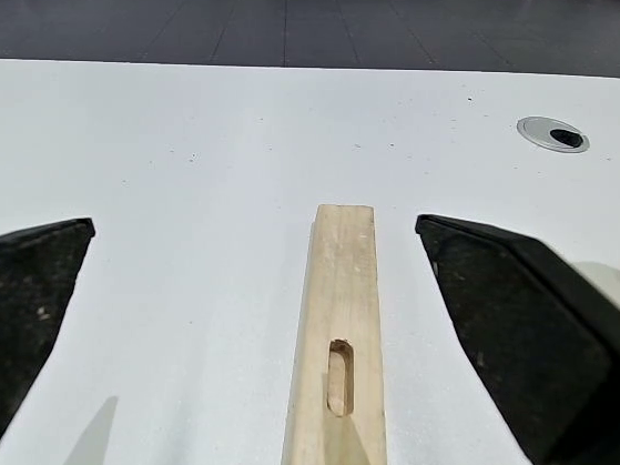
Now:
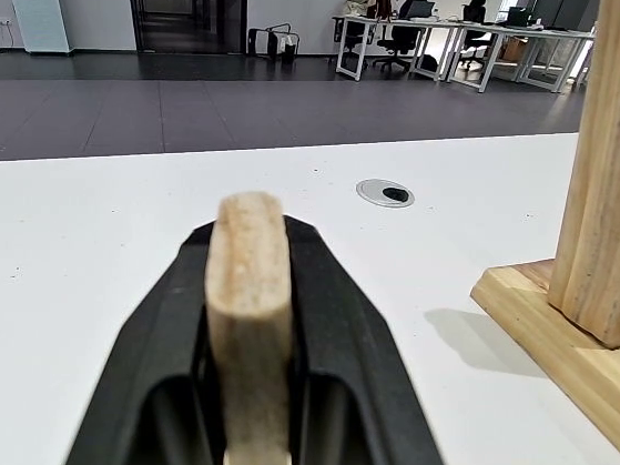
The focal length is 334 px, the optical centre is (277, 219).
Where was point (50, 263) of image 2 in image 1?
[224, 158]
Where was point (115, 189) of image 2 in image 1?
[269, 100]
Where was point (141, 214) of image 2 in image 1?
[292, 127]
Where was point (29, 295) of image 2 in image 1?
[212, 181]
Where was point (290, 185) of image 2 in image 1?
[438, 114]
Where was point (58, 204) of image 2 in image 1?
[224, 109]
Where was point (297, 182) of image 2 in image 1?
[447, 111]
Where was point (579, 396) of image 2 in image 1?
out of view
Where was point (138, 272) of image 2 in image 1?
[292, 177]
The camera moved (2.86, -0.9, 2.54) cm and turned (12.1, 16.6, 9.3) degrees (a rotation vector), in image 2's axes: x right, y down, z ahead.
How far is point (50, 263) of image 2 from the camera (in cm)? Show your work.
Match in image 1: (224, 158)
Lens distortion: small
With the camera's turn undone = (224, 158) rotated by (-12.1, -16.6, -9.3) degrees = (114, 245)
Disparity in x = 114 - 50 = 64 px
Pixels from centre = 114 - 277 = -163 px
Depth = (focal length * move right - pixels from centre * move ahead) / disparity = (334 * 2.86 - (-163) * 2.54) / 64 = (955.24 - (-414.02)) / 64 = 1369.26 / 64 = 21.4 cm
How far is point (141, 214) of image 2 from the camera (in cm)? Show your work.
Match in image 1: (292, 127)
Lens distortion: small
With the camera's turn undone = (292, 127) rotated by (-12.1, -16.6, -9.3) degrees = (185, 205)
Disparity in x = 185 - 141 = 44 px
Pixels from centre = 185 - 277 = -92 px
Depth = (focal length * move right - pixels from centre * move ahead) / disparity = (334 * 2.86 - (-92) * 2.54) / 44 = (955.24 - (-233.68)) / 44 = 1188.92 / 44 = 27.0 cm
